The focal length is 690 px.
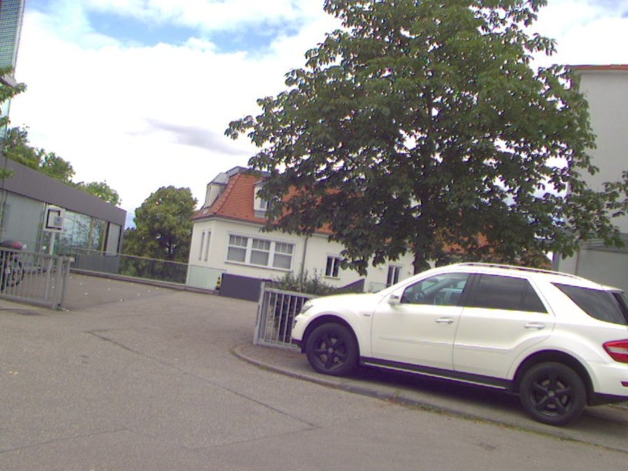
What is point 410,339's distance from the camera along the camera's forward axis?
9.27 meters

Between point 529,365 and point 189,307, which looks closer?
point 529,365

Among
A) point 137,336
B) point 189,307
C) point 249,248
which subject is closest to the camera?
point 137,336

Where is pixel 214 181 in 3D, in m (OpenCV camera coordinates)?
(-6.17, -3.17, 42.42)

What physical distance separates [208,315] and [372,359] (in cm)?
1001

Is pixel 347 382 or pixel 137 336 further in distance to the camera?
pixel 137 336

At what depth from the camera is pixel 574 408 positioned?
839 centimetres

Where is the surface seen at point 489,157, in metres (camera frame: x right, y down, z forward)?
(3.10, -1.33, 12.93)

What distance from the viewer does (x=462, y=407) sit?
8810 mm

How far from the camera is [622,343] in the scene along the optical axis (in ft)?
27.5

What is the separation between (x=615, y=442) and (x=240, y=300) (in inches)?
838

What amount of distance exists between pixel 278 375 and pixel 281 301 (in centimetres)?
381

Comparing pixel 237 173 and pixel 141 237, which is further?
pixel 141 237

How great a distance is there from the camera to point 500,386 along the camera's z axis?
8851mm

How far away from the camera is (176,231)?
68.4m

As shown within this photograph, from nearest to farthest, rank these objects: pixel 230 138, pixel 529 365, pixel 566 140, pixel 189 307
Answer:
pixel 529 365 < pixel 566 140 < pixel 230 138 < pixel 189 307

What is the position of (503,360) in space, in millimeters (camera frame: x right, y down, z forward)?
(2318, 1499, 8849)

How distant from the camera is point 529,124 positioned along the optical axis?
38.3 ft

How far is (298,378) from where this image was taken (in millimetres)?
9385

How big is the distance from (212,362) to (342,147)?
4.70 meters

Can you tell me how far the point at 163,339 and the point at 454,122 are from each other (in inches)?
250

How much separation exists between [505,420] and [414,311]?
176 cm

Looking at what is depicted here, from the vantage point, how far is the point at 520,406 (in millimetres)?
9553
